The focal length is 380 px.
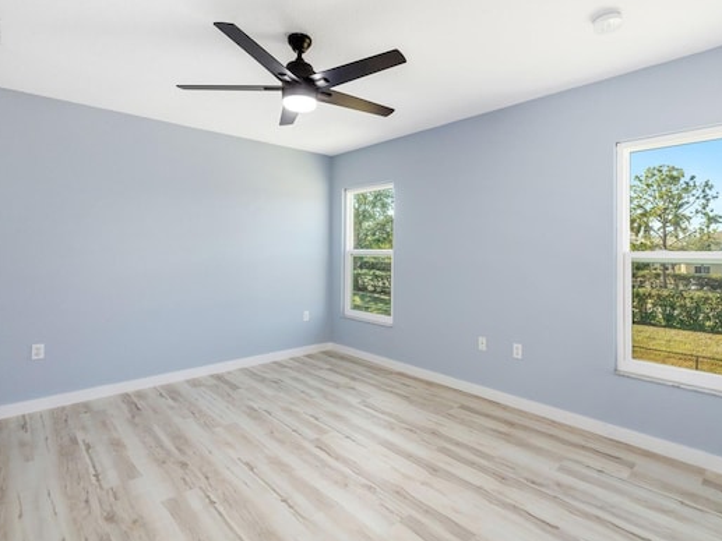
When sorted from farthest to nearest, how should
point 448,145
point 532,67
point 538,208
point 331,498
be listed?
point 448,145 > point 538,208 > point 532,67 > point 331,498

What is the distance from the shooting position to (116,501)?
2.07 meters

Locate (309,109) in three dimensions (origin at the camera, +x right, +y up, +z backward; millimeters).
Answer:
(-317, 1004, -2339)

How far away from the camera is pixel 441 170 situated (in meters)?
3.83

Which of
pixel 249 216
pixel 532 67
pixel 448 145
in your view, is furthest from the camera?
pixel 249 216

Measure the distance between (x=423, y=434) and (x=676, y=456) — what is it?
1611 mm

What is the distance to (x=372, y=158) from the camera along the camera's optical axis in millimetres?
4584

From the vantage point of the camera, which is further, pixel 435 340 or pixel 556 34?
pixel 435 340

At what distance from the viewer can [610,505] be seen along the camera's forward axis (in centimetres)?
200

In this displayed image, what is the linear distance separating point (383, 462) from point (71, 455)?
6.63 ft

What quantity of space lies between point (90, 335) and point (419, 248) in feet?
10.5

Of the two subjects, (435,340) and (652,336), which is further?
(435,340)

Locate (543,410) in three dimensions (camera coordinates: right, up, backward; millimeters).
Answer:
(1486, -1132, -3063)

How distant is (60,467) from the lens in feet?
7.87

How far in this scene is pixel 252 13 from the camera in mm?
2032

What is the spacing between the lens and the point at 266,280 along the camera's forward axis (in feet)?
15.1

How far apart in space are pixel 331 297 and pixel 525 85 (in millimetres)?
3386

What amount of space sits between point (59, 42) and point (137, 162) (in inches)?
54.3

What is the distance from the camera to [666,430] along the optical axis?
2463 mm

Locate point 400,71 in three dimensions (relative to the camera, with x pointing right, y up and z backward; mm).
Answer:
(281, 1417, -2656)

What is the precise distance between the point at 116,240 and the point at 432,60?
10.4 ft

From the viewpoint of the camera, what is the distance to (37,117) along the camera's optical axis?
3.19 m

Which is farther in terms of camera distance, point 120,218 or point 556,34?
point 120,218
